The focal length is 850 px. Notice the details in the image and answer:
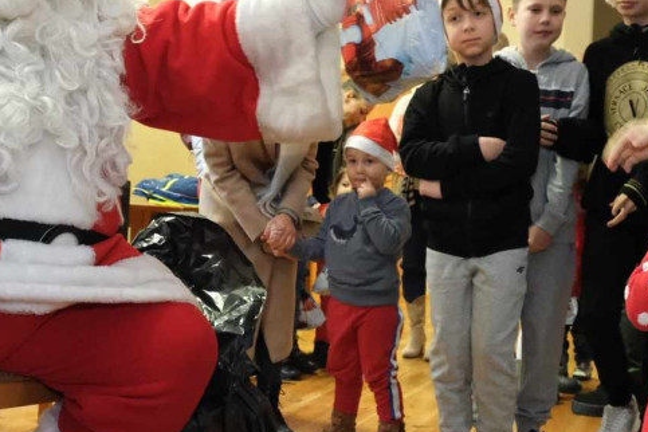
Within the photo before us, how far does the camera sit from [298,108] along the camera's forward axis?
147 centimetres

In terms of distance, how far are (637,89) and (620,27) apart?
0.27 meters

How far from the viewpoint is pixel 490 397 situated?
2.10 m

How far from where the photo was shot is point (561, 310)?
7.64ft

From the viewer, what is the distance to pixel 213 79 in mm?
1507

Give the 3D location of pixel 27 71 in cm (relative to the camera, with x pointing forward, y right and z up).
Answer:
(131, -46, 23)

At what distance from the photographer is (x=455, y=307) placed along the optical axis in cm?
213

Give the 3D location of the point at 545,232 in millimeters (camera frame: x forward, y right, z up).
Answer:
(2277, 589, -45)

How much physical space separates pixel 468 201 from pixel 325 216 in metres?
0.65

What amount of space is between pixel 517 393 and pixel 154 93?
1.25 m

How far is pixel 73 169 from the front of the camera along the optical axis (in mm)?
1327

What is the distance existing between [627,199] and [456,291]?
0.46m

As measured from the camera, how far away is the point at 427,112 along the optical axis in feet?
7.41

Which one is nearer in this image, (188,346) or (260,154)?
(188,346)

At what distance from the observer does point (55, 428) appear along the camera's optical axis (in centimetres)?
134

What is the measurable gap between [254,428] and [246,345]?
0.55 ft

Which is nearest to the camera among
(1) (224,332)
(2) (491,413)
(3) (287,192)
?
(1) (224,332)

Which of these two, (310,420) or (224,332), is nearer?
(224,332)

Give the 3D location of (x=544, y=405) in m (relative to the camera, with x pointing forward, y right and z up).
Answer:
(2.30, 0.59, -0.51)

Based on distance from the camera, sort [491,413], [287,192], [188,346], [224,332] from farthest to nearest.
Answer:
[287,192], [491,413], [224,332], [188,346]

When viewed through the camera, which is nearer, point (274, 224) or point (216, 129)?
point (216, 129)

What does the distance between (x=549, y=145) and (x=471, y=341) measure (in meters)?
0.59

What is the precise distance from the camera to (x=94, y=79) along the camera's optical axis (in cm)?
140
